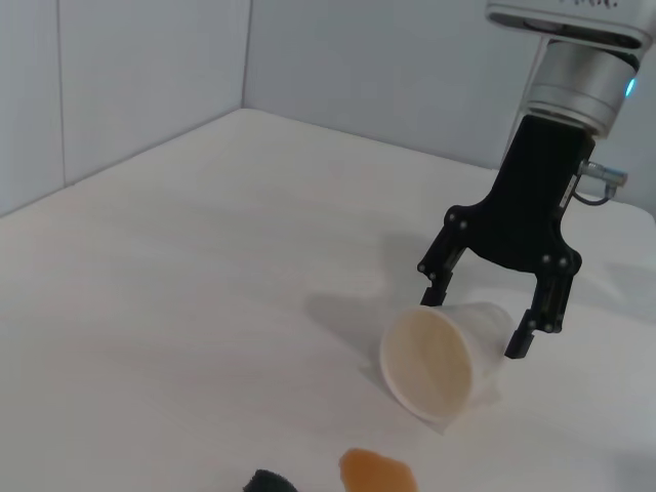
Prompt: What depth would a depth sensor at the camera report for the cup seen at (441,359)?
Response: 40 centimeters

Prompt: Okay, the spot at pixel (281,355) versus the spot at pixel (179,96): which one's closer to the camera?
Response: the spot at pixel (281,355)

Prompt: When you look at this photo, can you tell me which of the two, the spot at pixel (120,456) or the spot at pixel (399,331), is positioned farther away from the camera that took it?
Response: the spot at pixel (399,331)

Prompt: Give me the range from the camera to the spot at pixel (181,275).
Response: 51 centimeters

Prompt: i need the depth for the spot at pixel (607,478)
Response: 39 centimeters

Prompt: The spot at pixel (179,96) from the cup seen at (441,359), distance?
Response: 49 centimeters

